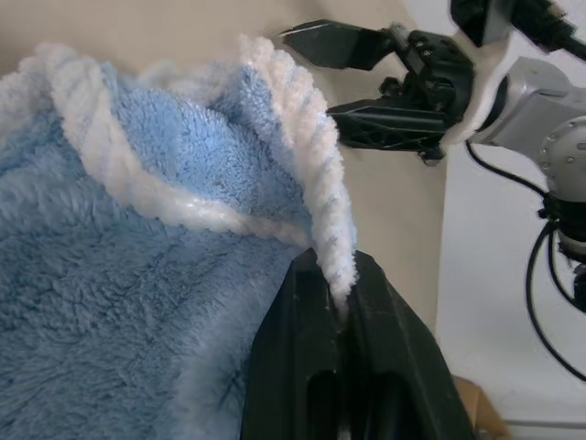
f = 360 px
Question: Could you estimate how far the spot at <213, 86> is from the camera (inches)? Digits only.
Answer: 3.7

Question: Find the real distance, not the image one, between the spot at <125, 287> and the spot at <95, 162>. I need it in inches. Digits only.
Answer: 1.1

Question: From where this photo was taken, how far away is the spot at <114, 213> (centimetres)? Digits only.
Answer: 8.3

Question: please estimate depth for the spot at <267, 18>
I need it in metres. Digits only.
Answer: 0.250

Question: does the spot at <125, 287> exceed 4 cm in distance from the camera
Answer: yes

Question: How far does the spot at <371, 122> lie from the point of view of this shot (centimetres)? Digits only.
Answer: 18.0

